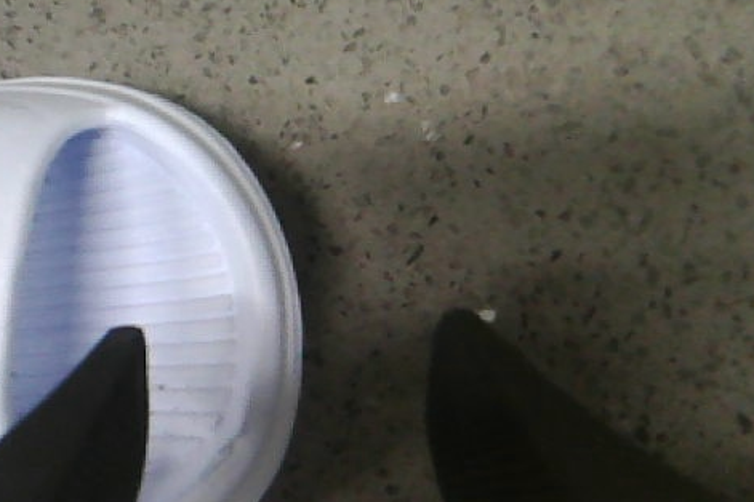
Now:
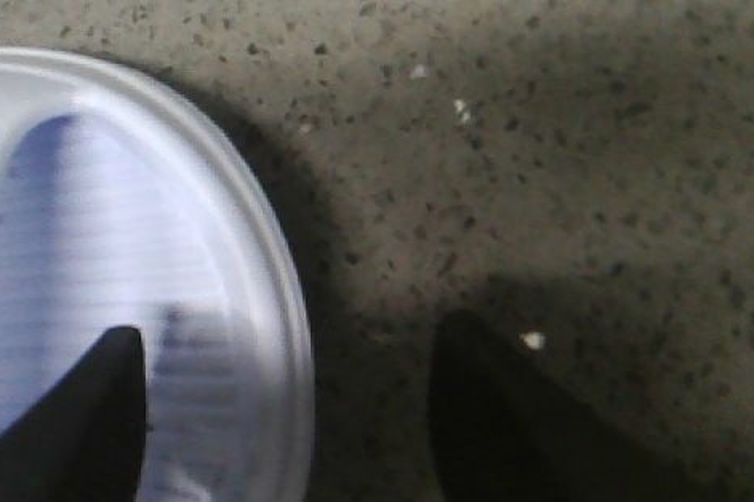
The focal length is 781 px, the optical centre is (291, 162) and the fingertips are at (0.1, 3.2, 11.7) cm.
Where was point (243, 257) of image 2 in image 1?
[249, 247]
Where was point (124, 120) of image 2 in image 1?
[149, 132]
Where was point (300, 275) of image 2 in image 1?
[294, 264]
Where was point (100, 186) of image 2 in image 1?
[124, 188]
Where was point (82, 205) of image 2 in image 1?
[107, 204]
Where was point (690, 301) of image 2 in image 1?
[615, 280]
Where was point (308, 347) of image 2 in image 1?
[298, 324]
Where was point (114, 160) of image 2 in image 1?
[138, 166]
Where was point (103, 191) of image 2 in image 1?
[127, 191]
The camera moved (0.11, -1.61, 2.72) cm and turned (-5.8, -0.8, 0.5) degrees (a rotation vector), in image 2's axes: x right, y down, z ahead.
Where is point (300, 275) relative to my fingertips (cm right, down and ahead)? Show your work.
Match in image 1: (294, 264)
Lens distortion: small
Without the rotation = (294, 264) rotated by (5.8, 0.8, -0.5) degrees = (305, 184)
Disparity in y = 184 - 275 = -91 px
Pixels from centre = 184 - 162 = 22 px
Depth = (focal length * move down - pixels from centre * move ahead) / disparity = (781 * (-1.61) - 22 * 2.72) / (-91) = (-1257.41 - 59.84) / (-91) = -1317.25 / (-91) = 14.5 cm
Right of the camera = (x - centre x) * depth / focal length = (300 - 291) * 14.5 / 781 = 0.2 cm
Down from the camera = (y - centre y) * depth / focal length = (275 - 162) * 14.5 / 781 = 2.1 cm
Offset = (right, down, depth) - fingertips = (0.2, 2.1, 14.5) - (0.1, 3.2, 11.7) = (0.1, -1.1, 2.8) cm
Is that point where the fingertips would close? no
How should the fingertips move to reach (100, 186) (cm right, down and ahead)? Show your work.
Match in image 1: (124, 188)
Lens distortion: small
Without the rotation = (124, 188) rotated by (5.8, 0.8, -0.5) degrees = (135, 110)
Disparity in y = 110 - 186 = -76 px
Pixels from centre = 110 - 162 = -52 px
Depth = (focal length * move down - pixels from centre * move ahead) / disparity = (781 * (-1.61) - (-52) * 2.72) / (-76) = (-1257.41 - (-141.44)) / (-76) = -1115.97 / (-76) = 14.7 cm
Right of the camera = (x - centre x) * depth / focal length = (100 - 291) * 14.7 / 781 = -3.6 cm
Down from the camera = (y - centre y) * depth / focal length = (186 - 162) * 14.7 / 781 = 0.5 cm
Offset = (right, down, depth) - fingertips = (-3.6, 0.5, 14.7) - (0.1, 3.2, 11.7) = (-3.7, -2.7, 3.0) cm
Is that point where the fingertips would close? no
